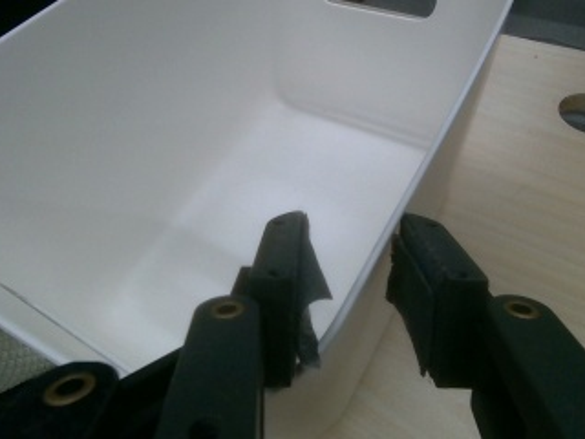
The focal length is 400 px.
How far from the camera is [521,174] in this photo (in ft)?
0.906

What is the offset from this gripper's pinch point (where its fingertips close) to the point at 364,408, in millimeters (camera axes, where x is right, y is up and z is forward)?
(23, -93, 95)

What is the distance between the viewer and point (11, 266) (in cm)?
21.8

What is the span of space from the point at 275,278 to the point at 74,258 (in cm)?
21.2

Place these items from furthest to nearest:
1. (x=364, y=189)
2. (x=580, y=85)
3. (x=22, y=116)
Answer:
(x=580, y=85), (x=364, y=189), (x=22, y=116)

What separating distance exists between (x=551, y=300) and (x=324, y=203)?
15.2 centimetres

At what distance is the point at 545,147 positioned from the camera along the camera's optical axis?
286 millimetres

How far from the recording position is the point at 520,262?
240 millimetres

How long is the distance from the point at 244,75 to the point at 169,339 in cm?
19.0

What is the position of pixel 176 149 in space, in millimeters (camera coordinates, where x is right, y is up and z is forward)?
(-77, 47, 272)

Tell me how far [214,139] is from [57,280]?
13.6cm

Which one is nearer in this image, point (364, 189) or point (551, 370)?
point (551, 370)

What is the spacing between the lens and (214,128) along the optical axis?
29.3 cm

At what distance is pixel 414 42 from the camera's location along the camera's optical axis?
255mm

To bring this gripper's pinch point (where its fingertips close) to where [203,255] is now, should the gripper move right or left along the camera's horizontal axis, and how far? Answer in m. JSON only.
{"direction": "left", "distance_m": 0.073}

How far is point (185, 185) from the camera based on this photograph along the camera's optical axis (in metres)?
0.288

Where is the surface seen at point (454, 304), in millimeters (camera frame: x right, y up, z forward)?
(30, -16, 71)

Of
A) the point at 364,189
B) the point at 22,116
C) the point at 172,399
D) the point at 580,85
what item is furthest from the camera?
the point at 580,85

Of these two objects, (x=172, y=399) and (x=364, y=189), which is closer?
(x=172, y=399)

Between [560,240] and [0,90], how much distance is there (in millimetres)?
320

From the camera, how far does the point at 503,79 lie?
332mm

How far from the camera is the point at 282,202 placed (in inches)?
11.15

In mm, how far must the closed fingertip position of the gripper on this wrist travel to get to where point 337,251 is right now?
147

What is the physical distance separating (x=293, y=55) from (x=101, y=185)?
0.166 metres

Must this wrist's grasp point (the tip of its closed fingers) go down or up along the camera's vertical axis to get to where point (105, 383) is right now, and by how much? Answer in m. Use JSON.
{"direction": "down", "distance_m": 0.017}

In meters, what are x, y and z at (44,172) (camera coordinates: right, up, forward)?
(-0.130, 0.025, 0.216)

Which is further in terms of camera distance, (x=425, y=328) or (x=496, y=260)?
(x=496, y=260)
